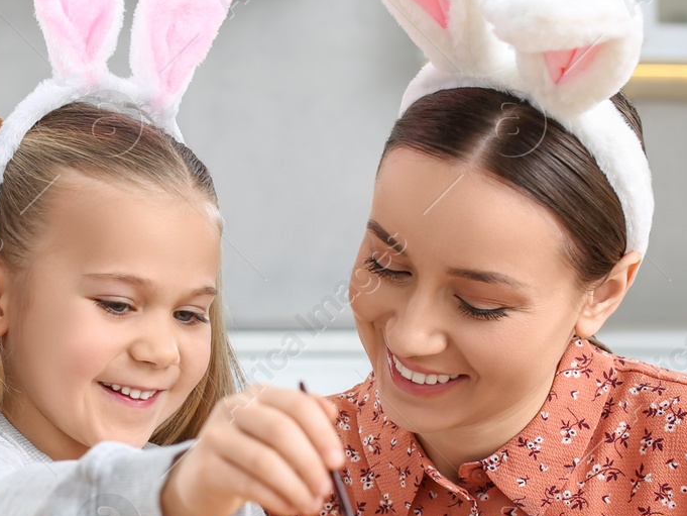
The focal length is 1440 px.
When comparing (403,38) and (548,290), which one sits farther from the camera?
(403,38)

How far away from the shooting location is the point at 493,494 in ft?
4.40

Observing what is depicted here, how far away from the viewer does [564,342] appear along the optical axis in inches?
52.4

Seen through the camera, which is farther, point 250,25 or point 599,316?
point 250,25

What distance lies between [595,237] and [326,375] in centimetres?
160

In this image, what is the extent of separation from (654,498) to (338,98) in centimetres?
222

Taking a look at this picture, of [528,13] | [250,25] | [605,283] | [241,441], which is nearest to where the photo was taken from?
[241,441]

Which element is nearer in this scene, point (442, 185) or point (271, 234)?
point (442, 185)

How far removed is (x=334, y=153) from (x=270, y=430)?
2.67 metres

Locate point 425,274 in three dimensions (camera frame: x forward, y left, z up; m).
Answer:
(1.23, -0.07, -0.01)

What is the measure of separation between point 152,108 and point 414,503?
447mm

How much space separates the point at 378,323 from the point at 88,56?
0.36m

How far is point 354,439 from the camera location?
144cm

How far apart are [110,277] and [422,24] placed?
36 cm

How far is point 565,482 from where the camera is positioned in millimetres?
1339

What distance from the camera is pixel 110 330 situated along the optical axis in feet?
3.86

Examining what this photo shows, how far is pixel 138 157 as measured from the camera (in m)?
1.26

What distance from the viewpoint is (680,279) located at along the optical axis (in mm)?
3548

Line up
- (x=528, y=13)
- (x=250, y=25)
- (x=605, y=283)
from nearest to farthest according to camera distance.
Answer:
(x=528, y=13)
(x=605, y=283)
(x=250, y=25)

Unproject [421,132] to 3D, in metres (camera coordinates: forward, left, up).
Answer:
(1.28, -0.07, 0.11)

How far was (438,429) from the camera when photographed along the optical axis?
1.27 m

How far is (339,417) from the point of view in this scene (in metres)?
1.48

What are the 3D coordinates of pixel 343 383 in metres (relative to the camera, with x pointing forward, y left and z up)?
(2.86, 0.00, -0.25)
